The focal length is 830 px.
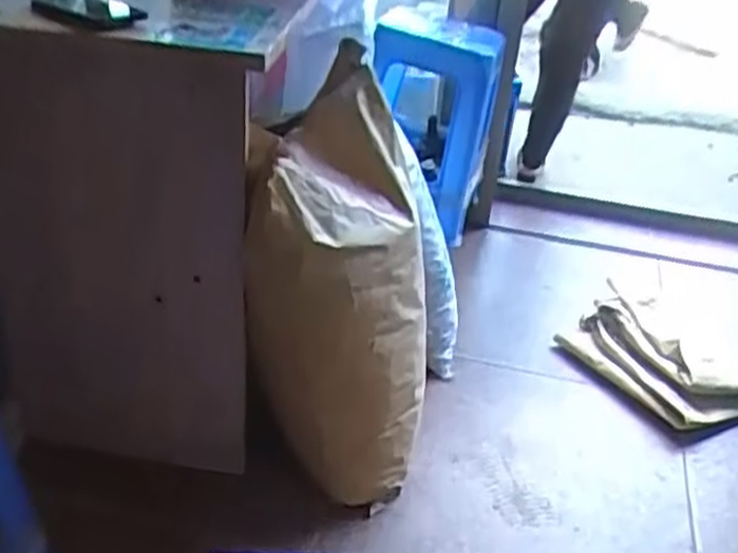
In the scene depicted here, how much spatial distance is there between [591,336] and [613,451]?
1.055ft

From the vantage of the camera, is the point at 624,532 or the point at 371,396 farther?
the point at 624,532

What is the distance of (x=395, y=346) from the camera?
51.32 inches

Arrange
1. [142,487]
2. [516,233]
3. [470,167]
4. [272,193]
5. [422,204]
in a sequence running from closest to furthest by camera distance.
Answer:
1. [272,193]
2. [142,487]
3. [422,204]
4. [516,233]
5. [470,167]

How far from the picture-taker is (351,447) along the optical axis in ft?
4.41

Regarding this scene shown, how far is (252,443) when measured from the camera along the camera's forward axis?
138.9 centimetres

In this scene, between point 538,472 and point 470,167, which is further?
point 470,167

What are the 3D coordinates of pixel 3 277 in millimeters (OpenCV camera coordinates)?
(-588, 1, 1320)

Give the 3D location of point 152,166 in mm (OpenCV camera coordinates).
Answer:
(-286, -146, 1091)

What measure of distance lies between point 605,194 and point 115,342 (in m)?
1.96

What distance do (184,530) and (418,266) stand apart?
60.9cm

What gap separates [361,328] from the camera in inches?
47.63

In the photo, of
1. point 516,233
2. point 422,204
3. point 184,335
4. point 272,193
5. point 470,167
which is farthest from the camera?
point 470,167

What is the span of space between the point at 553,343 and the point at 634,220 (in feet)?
2.00

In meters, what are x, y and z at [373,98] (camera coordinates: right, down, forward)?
(0.006, -0.256, 1.197)

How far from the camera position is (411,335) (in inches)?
52.87

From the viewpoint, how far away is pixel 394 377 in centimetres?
131.4

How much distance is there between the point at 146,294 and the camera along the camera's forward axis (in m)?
1.25

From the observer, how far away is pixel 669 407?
5.444 ft

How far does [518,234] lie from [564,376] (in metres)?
0.51

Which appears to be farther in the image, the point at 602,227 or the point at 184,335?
the point at 602,227

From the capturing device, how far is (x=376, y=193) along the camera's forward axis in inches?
46.71

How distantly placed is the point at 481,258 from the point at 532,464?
0.80 metres
